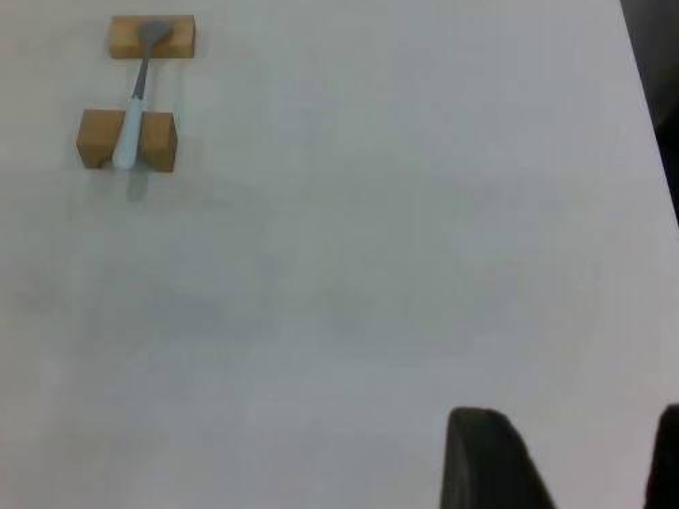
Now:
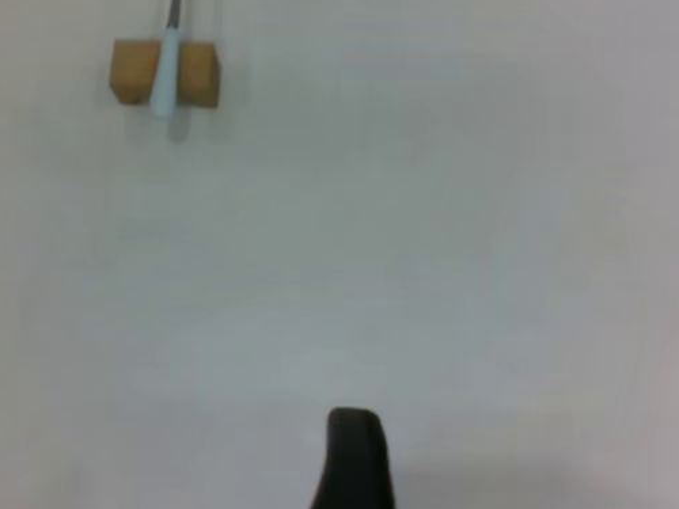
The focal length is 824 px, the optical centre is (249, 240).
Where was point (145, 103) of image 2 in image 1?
[109, 161]
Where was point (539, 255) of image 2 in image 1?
[462, 300]
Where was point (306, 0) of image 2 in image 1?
[256, 88]
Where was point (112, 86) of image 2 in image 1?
[78, 147]
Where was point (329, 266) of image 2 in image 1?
[272, 307]
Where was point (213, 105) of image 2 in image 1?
[170, 170]
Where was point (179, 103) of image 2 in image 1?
[139, 161]
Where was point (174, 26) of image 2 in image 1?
[138, 97]
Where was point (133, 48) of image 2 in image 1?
[100, 115]
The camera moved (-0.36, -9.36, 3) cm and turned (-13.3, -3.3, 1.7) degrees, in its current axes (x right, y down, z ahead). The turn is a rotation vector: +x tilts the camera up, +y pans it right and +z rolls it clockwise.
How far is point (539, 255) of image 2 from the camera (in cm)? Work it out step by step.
Same point in image 1: (462, 300)
Lens distortion: small
Corrected for the turn = (462, 300) rotated by (13.3, 3.3, -1.7) degrees = (515, 100)
Parallax in y = 100 - 255 = -155 px
Pixels from centre = 100 - 240 = -140 px
Depth = (focal length × move down - pixels from centre × move ahead) / parallax = (824 × (-9.36) - (-140) × 3) / (-155) = (-7712.64 - (-420)) / (-155) = -7292.64 / (-155) = 47.0 cm
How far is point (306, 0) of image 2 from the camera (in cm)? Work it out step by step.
Same point in image 1: (256, 88)
Lens distortion: small
Corrected for the turn = (256, 88) rotated by (13.3, 3.3, -1.7) degrees = (298, -124)
Parallax in y = -124 - 0 = -124 px
Pixels from centre = -124 - 240 = -364 px
Depth = (focal length × move down - pixels from centre × move ahead) / parallax = (824 × (-9.36) - (-364) × 3) / (-124) = (-7712.64 - (-1092)) / (-124) = -6620.64 / (-124) = 53.4 cm
